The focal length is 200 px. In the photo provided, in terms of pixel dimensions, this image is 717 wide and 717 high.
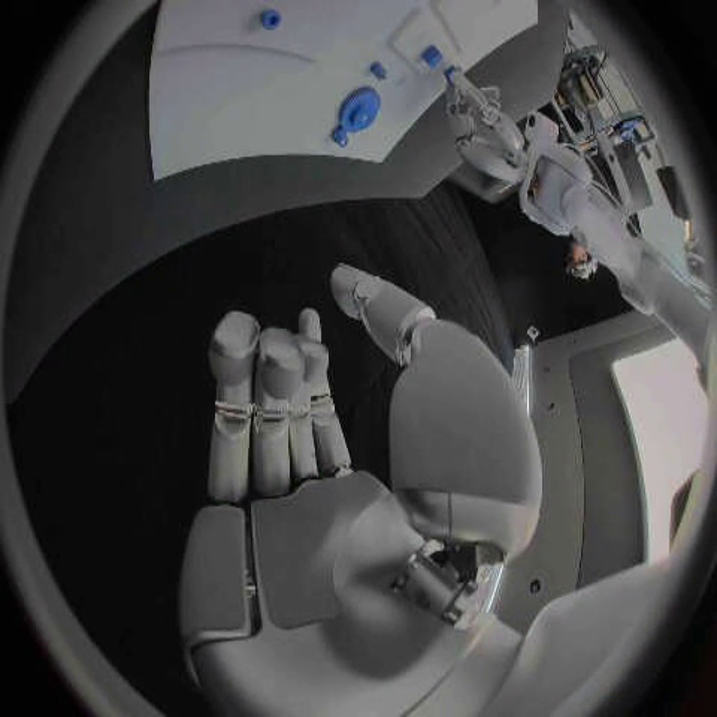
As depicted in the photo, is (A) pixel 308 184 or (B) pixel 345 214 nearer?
(A) pixel 308 184

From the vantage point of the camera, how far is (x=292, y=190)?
10.80 inches

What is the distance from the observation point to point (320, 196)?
341mm

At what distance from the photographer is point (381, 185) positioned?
0.439 m

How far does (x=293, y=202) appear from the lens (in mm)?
306

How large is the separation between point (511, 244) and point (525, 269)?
0.390 meters

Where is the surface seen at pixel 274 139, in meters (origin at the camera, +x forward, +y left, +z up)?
(0.167, 0.089, 0.197)

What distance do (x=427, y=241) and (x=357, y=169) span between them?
115.5 cm

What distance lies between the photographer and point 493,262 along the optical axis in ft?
8.666

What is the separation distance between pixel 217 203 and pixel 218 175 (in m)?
0.041

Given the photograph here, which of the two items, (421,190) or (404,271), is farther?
(404,271)

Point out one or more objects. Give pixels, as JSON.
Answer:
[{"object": "disc", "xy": [359, 109]}]

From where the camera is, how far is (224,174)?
0.166m

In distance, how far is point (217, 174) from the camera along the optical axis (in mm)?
158

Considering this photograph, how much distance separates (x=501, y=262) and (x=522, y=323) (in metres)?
0.894

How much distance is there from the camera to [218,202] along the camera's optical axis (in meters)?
0.196

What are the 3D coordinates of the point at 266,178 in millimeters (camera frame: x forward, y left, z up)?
(217, 116, 194)

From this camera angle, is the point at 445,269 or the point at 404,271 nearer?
the point at 404,271
